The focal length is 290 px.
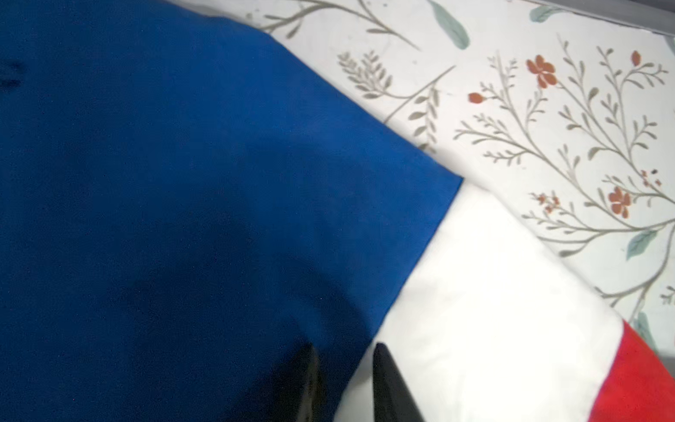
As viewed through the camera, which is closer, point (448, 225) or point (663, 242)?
point (448, 225)

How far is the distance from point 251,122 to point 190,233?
0.136ft

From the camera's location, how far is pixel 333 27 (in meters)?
0.124

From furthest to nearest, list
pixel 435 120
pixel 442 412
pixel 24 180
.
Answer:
pixel 435 120 → pixel 442 412 → pixel 24 180

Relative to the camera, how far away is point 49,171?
0.090m

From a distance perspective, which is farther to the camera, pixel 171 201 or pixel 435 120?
pixel 435 120

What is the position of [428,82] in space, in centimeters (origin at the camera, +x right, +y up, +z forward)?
(4.3, 5.6, 13.2)

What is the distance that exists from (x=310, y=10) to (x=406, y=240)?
0.101m

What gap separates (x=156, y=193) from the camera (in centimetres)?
9.5

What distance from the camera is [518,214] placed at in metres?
0.134

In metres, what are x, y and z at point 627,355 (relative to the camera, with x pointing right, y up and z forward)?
(0.123, -0.057, 0.125)

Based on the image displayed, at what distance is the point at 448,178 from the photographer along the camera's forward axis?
12.2 cm

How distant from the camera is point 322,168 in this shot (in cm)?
11.0

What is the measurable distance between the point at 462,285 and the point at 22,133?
157 millimetres

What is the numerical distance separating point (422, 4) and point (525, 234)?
4.49 inches

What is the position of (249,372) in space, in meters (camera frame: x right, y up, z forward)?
(-0.027, -0.047, 0.094)

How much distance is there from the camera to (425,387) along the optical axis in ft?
0.353

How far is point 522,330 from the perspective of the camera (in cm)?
11.9

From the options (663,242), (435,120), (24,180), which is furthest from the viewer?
(663,242)

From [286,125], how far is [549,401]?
0.468 ft

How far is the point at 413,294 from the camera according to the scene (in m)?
0.112

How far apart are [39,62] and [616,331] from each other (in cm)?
23.8

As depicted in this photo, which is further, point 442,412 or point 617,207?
point 617,207
